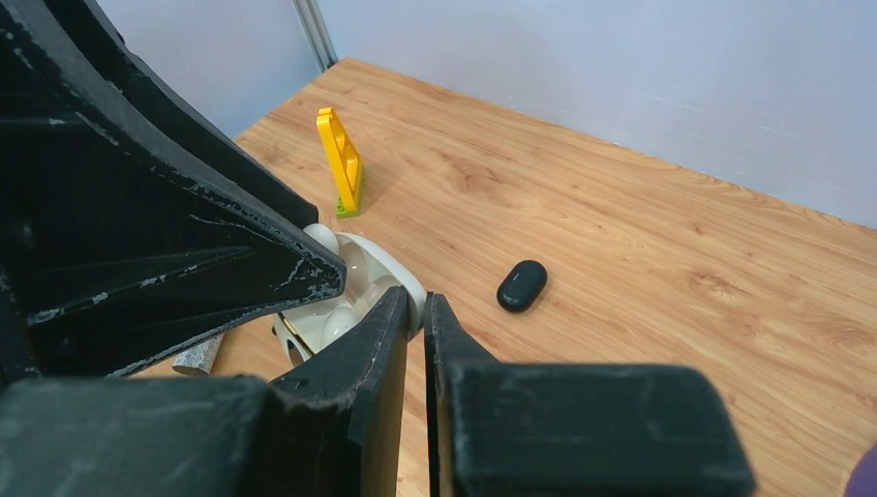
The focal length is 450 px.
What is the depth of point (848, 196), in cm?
46.2
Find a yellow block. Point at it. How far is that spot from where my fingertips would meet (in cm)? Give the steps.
Where the fingertips would meet: pixel (416, 299), depth ≈ 14.9 cm
Yellow block: pixel (349, 170), depth ≈ 61.4 cm
Forward = object depth − fingertip depth = 61.4 − 14.9 = 46.5 cm
Right of the fingertips ≈ -11.2 cm
Down from the fingertips ≈ -12.2 cm
Distance = √(forward² + right² + down²) = √(46.5² + (-11.2)² + (-12.2)²) = 49.4 cm
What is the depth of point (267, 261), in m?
0.126
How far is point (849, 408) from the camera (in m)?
0.374
